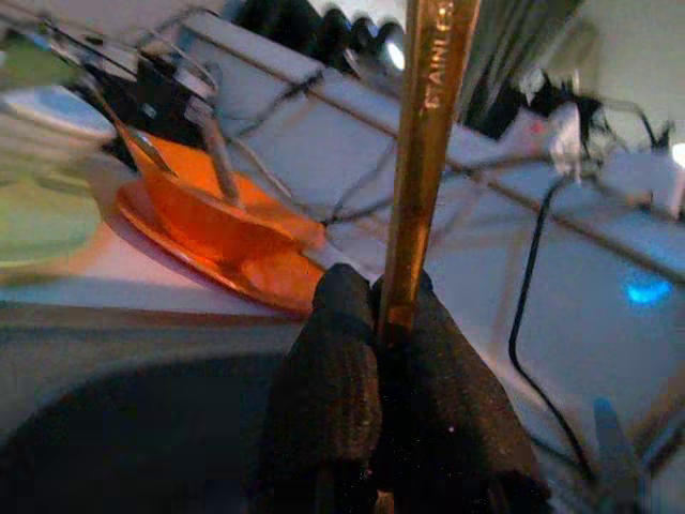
What's the camera depth reading for the gold utensil handle at pixel (423, 127)? Measure in millimeters. Digits only.
=> 58
Give me the depth of the point at (645, 417). Measure in millimeters. Digits only.
=> 373
how much deeper in the frame is the point at (226, 123) than the point at (169, 176)
Measure in millimeters. Digits only.
=> 387
How far does the camera sit from the point at (145, 199)? Measure in millimeters. Digits only.
=> 365
Report the depth value at the point at (556, 190). Measure in millimeters. Digits only.
=> 374
camera to the point at (215, 364) distance pls
Measure in millimeters. Digits only.
=> 252
Find the depth of the point at (216, 21). Measure in millimeters. Digits only.
=> 739
